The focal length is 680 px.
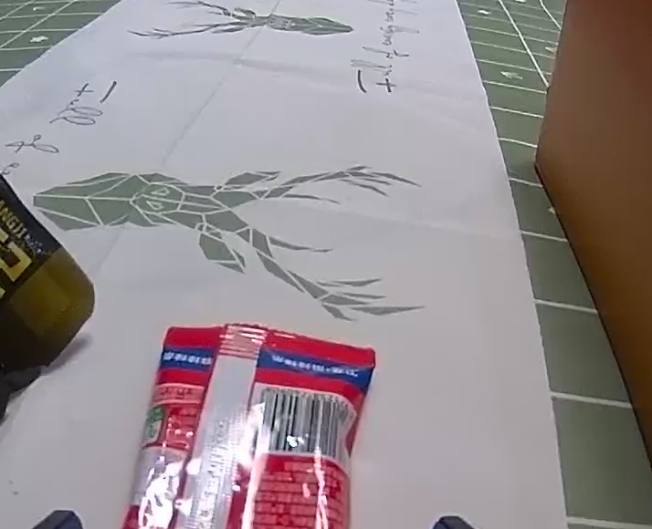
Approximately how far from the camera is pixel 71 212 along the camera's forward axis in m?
0.266

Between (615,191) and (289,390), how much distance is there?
0.144 metres

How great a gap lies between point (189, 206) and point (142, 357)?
89 millimetres

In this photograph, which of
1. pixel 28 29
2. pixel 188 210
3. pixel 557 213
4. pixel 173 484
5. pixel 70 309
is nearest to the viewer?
pixel 173 484

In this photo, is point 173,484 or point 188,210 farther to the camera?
point 188,210

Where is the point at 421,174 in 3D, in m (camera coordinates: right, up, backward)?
(0.044, 0.042, -0.311)

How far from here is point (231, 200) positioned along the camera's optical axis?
0.917 ft

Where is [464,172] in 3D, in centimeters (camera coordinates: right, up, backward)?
(6.5, 4.4, -31.8)

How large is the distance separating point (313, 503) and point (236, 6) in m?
0.482

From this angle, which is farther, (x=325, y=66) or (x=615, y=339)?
(x=325, y=66)

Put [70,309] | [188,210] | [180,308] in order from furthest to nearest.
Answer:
[188,210], [180,308], [70,309]

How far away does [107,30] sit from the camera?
0.480 metres

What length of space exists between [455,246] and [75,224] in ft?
0.488

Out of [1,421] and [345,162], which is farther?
[345,162]

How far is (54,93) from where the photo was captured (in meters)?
0.372

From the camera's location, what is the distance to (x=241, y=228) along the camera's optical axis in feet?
0.858

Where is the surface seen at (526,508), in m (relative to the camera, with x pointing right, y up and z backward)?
(0.054, -0.062, -0.167)

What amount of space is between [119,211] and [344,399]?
0.139 m

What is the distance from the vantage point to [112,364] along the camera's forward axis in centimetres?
19.7

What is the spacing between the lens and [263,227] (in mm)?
264

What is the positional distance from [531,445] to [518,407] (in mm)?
15

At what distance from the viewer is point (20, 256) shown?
0.594 ft

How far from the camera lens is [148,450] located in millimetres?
156
